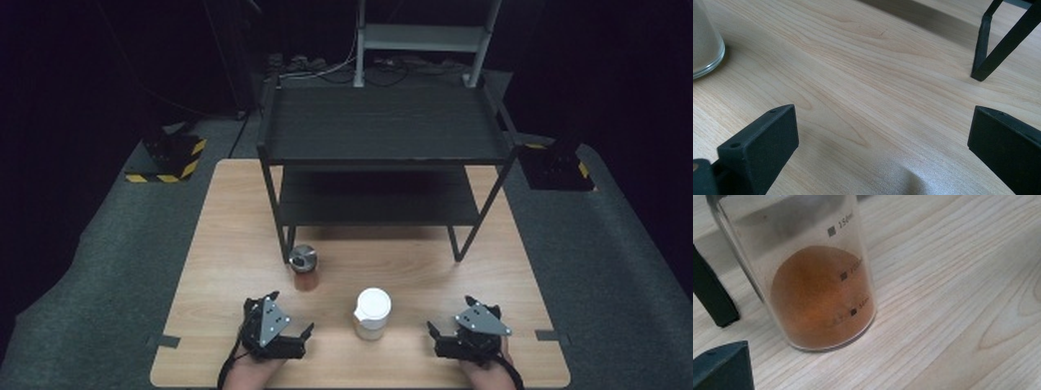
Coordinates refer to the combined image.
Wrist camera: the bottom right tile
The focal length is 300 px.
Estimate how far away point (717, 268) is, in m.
0.344
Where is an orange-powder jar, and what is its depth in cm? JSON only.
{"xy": [809, 273], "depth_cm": 18.8}
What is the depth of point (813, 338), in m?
0.228
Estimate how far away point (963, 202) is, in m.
0.352
